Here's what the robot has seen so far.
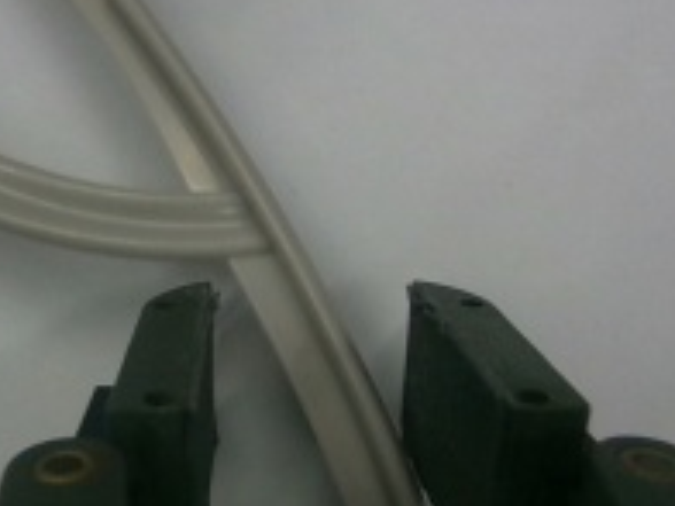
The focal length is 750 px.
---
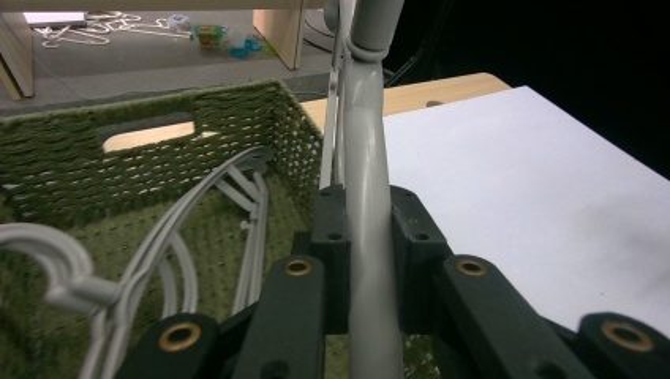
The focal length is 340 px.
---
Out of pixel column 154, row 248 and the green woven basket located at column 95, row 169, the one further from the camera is the green woven basket located at column 95, row 169.
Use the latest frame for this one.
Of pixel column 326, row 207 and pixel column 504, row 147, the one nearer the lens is pixel column 326, row 207.
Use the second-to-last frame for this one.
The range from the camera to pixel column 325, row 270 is twelve centimetres.
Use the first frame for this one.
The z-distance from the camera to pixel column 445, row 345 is eight centimetres.
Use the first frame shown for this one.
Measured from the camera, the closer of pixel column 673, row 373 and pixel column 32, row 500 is pixel column 32, row 500.
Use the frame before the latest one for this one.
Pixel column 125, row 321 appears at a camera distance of ten centimetres.
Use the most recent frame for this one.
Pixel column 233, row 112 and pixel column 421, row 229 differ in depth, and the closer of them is pixel column 421, row 229.
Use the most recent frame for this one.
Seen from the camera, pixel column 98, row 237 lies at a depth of thirty-two centimetres.
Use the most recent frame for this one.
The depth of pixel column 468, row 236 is forty-two centimetres.
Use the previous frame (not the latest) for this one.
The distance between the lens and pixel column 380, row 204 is twelve centimetres.
